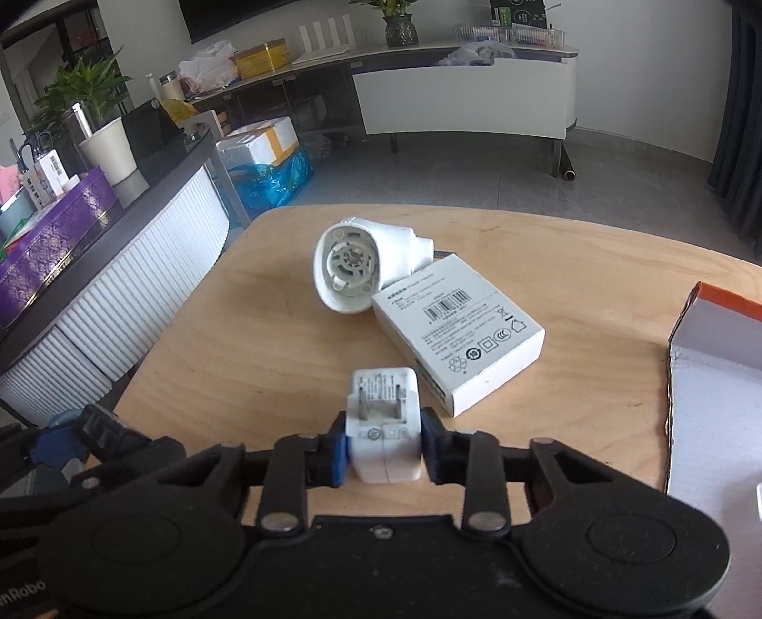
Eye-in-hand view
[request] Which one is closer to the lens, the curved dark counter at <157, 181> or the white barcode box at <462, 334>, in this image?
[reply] white barcode box
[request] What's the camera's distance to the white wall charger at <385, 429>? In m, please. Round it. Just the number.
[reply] 0.11
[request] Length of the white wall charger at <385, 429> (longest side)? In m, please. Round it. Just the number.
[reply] 0.04
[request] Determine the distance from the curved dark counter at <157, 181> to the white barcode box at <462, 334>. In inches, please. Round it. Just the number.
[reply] 18
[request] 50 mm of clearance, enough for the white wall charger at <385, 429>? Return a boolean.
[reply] True
